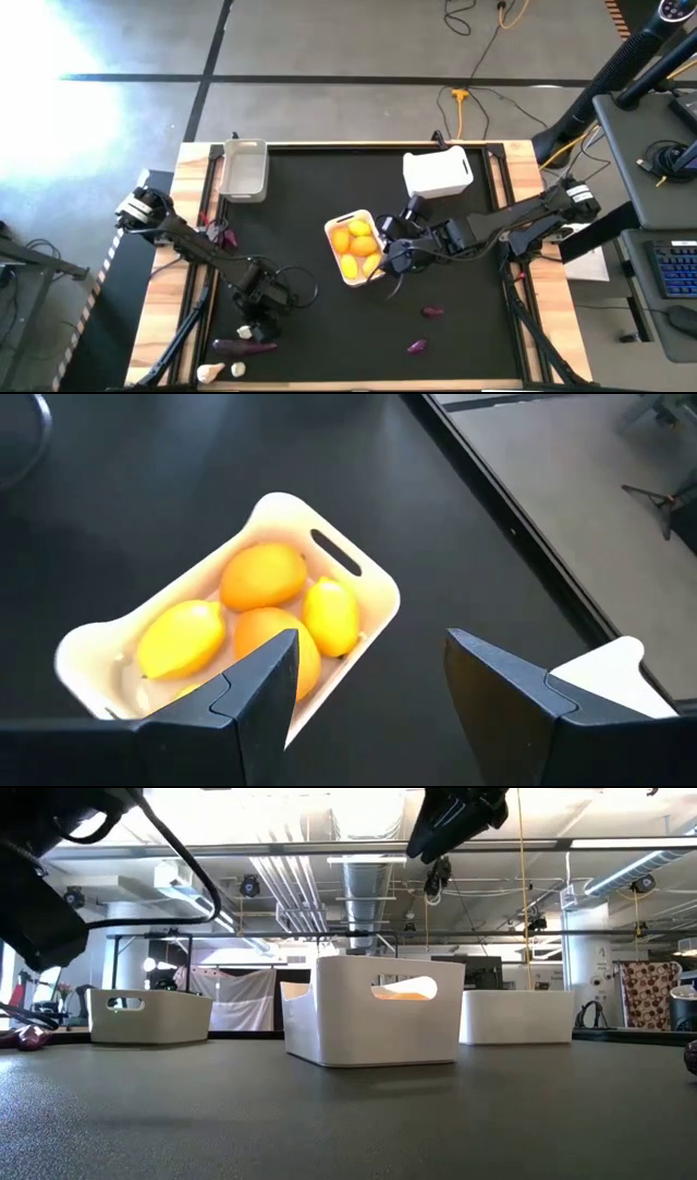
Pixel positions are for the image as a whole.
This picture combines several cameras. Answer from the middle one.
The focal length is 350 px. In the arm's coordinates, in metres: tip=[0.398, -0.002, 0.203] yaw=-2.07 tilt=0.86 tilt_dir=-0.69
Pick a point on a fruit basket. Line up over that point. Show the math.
Fruit basket: pixel (82, 650)
Spot straight below the gripper: (307, 728)
Offset right in the image ≈ -0.147 m
Offset up in the image ≈ 0.031 m
Image right, in the arm's axes = (cos(yaw), sin(yaw)) = (cos(-2.07), sin(-2.07)) = (-0.479, -0.878)
Image up, in the arm's axes = (-sin(yaw), cos(yaw)) = (0.878, -0.479)
Move = offset right × image right + offset up × image up = -0.147 × (-0.479, -0.878) + 0.031 × (0.878, -0.479) = (0.098, 0.114) m
Target = tip + move = (0.398, -0.002) + (0.098, 0.114) = (0.496, 0.112) m
Length of the move = √(0.098² + 0.114²) = 0.150 m
Lined up before moving (within 0.02 m)? 0.150 ≥ 0.02, so no
